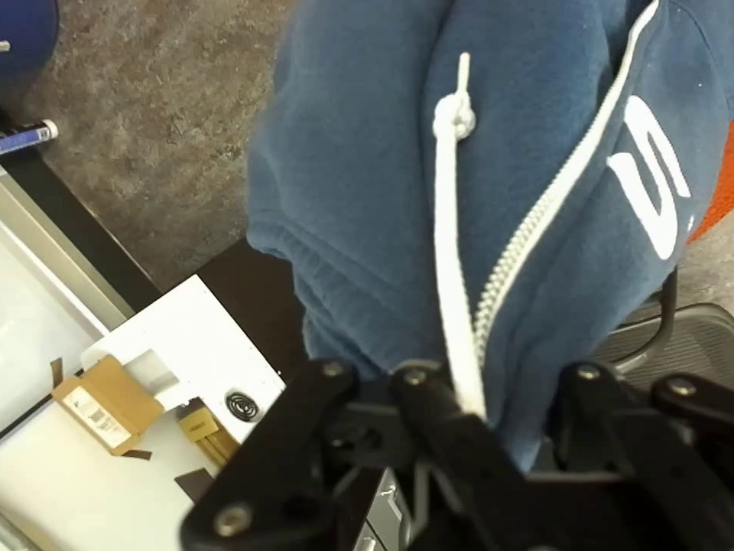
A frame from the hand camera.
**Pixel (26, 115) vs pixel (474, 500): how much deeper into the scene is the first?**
Subtracting the depth of pixel (474, 500) from that of pixel (26, 115) gives 6.1 ft.

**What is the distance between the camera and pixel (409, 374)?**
In camera coordinates, pixel (409, 374) has a depth of 0.4 ft.

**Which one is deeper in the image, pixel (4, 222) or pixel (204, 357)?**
Looking at pixel (204, 357) and pixel (4, 222), the one further back is pixel (4, 222).

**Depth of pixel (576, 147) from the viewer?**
The photo places pixel (576, 147) at a depth of 0.5 ft.

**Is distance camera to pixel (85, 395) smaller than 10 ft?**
Yes

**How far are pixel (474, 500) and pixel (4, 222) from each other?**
The 3D distance between pixel (474, 500) and pixel (4, 222) comes to 7.2 ft.

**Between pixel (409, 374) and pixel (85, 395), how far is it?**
Pixel (85, 395) and pixel (409, 374) are 5.5 ft apart.

